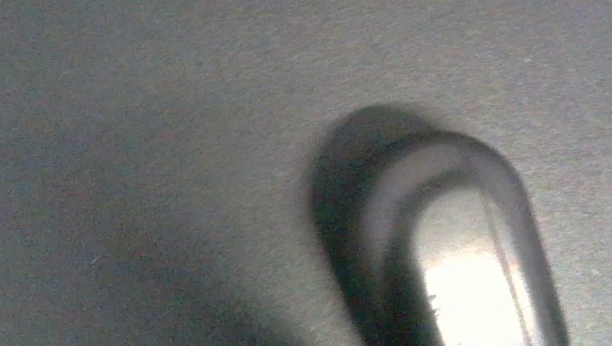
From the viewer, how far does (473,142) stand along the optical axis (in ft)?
0.329

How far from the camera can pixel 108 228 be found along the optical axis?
10.1cm

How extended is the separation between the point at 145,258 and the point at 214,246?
14 mm

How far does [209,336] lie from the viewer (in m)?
0.106

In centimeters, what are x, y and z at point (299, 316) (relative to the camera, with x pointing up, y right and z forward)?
(-3.2, -0.1, 11.0)

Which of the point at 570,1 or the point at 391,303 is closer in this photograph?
the point at 391,303

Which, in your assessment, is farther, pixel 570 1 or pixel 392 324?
pixel 570 1

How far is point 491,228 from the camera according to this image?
94 millimetres

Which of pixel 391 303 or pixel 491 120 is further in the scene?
pixel 491 120

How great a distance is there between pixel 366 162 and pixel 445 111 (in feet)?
0.074

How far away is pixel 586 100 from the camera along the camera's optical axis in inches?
4.70

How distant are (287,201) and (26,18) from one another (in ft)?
0.209

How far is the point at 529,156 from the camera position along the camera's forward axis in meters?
0.117

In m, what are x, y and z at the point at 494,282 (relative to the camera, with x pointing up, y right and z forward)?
(-0.021, 0.036, 0.094)

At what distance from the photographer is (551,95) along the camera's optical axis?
118 millimetres

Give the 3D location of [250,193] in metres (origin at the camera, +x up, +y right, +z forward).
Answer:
(-0.004, -0.012, 0.106)

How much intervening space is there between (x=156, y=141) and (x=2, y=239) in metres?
0.036

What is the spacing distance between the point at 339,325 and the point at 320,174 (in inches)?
1.37

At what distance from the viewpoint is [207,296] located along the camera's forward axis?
10.6cm

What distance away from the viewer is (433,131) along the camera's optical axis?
113mm

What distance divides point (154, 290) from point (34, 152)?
1.45 inches
